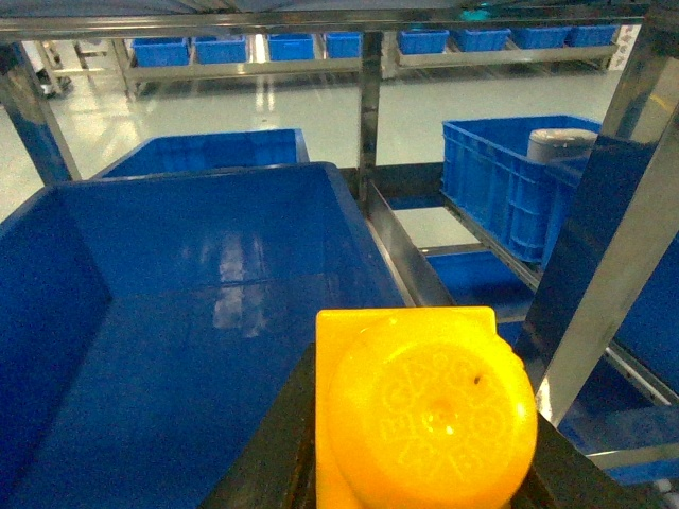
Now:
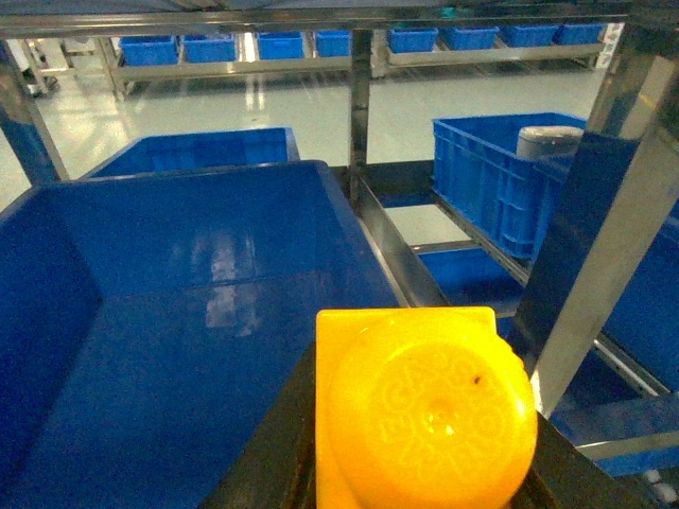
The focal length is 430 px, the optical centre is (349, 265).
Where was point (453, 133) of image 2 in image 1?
[463, 135]
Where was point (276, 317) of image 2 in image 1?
[283, 319]
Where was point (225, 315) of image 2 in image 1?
[232, 316]
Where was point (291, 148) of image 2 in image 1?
[300, 150]
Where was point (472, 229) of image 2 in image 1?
[482, 232]
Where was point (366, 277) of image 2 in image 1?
[374, 280]
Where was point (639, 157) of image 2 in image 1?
[655, 162]
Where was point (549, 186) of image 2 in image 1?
[560, 189]
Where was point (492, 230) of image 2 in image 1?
[502, 234]
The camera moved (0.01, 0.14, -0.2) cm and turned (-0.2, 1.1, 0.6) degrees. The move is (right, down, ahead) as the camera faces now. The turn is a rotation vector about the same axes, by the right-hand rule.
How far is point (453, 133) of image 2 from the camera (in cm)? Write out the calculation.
Same point in image 1: (463, 135)
Lens distortion: small
Without the rotation = (463, 135) rotated by (0.2, -1.1, -0.6) degrees = (453, 133)
Parallax in x = 453 - 453 = 0 px, too small to triangulate
Depth: about 88.3 cm
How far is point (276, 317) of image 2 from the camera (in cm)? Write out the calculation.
Same point in image 1: (283, 319)
Lens distortion: small
Without the rotation = (283, 319) rotated by (0.2, -1.1, -0.6) degrees = (275, 318)
Parallax in x = 275 - 276 = -1 px, too small to triangulate
Depth: about 55.6 cm
